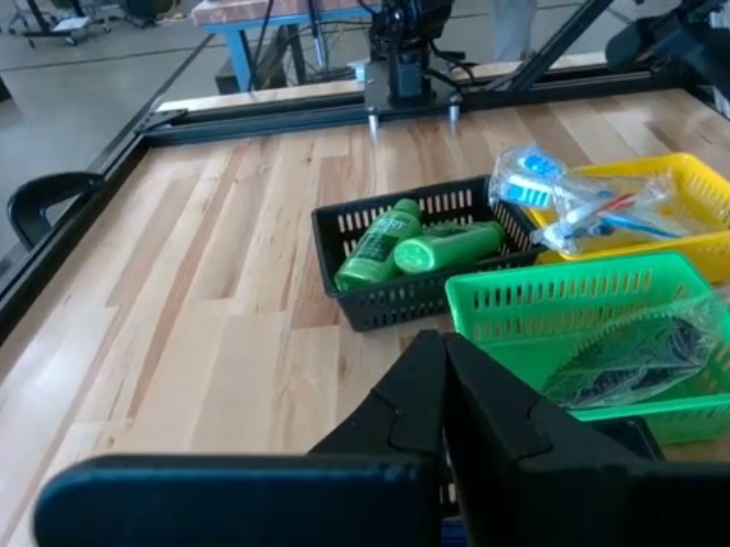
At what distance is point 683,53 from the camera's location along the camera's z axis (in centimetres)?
36.6

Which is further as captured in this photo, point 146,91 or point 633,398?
point 146,91

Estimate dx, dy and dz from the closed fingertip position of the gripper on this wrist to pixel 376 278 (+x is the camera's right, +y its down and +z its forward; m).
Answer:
(-0.009, -0.016, 0.230)

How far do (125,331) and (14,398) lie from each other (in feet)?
0.274

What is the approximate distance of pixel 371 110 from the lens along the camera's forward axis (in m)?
0.648

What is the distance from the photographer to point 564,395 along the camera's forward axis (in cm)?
24.6

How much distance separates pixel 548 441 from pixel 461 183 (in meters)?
0.359

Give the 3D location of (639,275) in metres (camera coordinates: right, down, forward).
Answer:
(0.180, 0.001, 0.312)

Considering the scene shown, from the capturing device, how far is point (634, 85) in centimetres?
63.9

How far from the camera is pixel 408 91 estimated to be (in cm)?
65.4

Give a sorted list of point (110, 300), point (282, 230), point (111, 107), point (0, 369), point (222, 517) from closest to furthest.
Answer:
point (222, 517)
point (0, 369)
point (110, 300)
point (282, 230)
point (111, 107)

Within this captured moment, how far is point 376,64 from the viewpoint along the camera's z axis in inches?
29.57

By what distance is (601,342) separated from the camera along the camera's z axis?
279 mm

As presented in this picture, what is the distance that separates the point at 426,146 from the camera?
0.596 metres

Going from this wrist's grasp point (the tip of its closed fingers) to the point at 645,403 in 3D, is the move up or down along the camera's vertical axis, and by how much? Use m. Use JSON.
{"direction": "down", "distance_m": 0.043}

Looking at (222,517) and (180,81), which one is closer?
(222,517)

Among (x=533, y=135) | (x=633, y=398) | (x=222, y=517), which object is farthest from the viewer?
(x=533, y=135)

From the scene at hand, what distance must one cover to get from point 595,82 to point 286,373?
0.570 meters

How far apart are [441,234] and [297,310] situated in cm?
13.0

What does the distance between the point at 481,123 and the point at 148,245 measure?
0.419m

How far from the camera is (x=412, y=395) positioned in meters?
0.075

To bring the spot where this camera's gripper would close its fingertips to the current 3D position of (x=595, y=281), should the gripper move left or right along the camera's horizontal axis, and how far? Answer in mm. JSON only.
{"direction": "right", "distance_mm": 134}

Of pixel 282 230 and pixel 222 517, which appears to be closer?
pixel 222 517

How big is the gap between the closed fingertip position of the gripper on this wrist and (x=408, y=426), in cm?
4.4

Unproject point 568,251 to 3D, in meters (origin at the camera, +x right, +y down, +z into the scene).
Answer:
(0.132, -0.014, 0.312)

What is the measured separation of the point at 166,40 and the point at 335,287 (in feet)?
17.644

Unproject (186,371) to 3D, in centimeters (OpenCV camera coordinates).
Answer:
(-12.9, 7.1, 36.4)
